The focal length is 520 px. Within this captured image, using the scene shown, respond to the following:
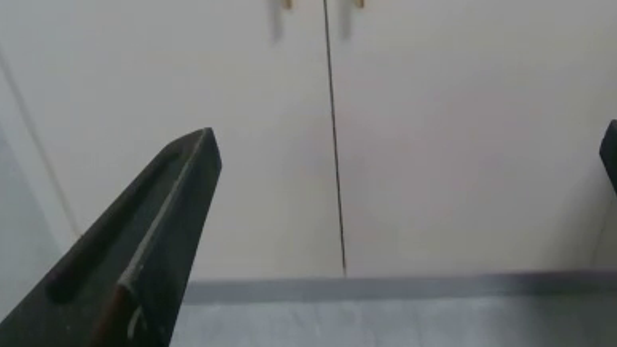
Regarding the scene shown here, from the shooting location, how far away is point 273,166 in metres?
0.71

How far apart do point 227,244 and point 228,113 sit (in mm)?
231

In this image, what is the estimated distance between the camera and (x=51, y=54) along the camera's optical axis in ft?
2.09

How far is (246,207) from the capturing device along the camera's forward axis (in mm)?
761

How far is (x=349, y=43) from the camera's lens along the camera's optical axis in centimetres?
59.7

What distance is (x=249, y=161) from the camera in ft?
2.33

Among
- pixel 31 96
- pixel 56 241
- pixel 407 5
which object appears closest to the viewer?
pixel 407 5

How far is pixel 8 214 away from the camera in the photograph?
71.4 centimetres

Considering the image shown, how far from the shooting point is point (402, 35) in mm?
587

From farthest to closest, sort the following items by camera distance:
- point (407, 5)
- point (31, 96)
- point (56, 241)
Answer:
point (56, 241)
point (31, 96)
point (407, 5)

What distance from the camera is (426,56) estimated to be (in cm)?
59.9

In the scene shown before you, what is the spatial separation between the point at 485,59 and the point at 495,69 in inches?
0.72

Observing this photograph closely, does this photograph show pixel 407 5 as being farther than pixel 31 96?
No

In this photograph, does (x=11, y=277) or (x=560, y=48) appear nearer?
(x=560, y=48)

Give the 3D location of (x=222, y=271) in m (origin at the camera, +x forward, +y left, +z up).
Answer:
(0.845, 0.131, -0.154)

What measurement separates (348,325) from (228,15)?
56.6 centimetres

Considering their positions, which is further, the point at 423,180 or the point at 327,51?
the point at 423,180

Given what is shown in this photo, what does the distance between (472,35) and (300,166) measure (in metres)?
0.28

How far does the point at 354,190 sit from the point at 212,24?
289 millimetres

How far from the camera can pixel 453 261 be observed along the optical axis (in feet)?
2.66

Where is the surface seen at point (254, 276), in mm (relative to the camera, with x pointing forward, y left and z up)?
(851, 83, -164)

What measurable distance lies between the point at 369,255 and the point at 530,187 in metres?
0.27

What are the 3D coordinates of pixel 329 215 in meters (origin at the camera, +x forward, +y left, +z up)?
(0.764, -0.033, -0.061)
